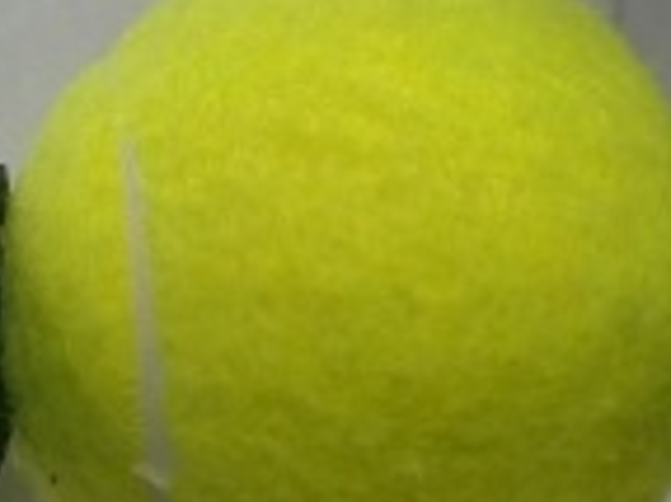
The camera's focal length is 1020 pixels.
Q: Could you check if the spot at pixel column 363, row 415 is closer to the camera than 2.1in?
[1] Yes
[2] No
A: [2]
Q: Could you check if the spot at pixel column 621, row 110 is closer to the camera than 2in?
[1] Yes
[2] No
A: [2]
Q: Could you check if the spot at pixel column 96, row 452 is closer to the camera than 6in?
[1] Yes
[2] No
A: [1]
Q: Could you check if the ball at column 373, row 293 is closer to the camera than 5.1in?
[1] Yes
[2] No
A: [1]
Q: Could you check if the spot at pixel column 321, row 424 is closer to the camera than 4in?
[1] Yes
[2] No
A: [1]
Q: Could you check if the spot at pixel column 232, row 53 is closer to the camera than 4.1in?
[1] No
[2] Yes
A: [2]
